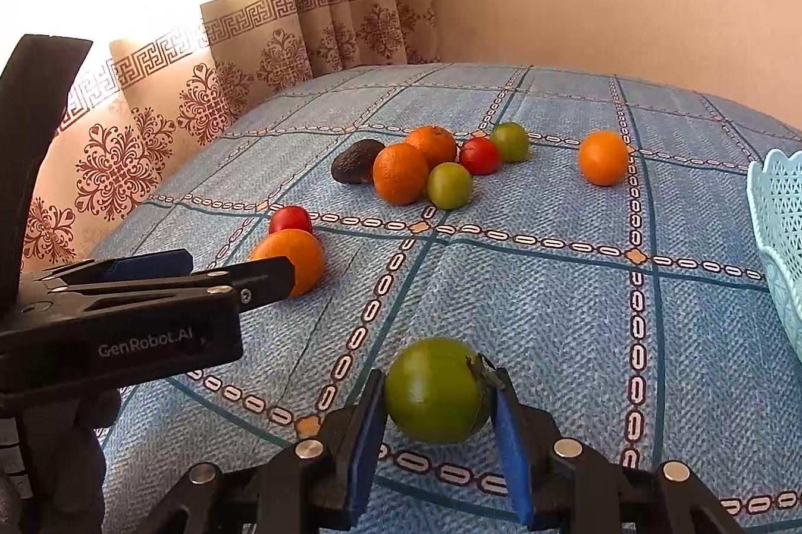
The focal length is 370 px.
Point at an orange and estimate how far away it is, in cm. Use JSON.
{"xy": [294, 244], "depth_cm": 17.9}
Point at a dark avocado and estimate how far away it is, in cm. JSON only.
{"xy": [354, 166], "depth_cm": 22.9}
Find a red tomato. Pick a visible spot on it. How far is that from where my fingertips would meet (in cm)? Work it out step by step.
Where the fingertips would meet: pixel (441, 387), depth ≈ 12.9 cm
Red tomato: pixel (479, 157), depth ≈ 23.9 cm
Ahead = object depth - fingertip depth = 23.9 - 12.9 = 11.0 cm
Right of the fingertips ≈ 2.7 cm
Down from the fingertips ≈ -12.4 cm
Total distance = sqrt(ahead^2 + right^2 + down^2) = sqrt(11.0^2 + 2.7^2 + (-12.4)^2) = 16.8 cm
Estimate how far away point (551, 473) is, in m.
0.071
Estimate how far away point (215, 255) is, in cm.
21.9
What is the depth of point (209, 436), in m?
0.136
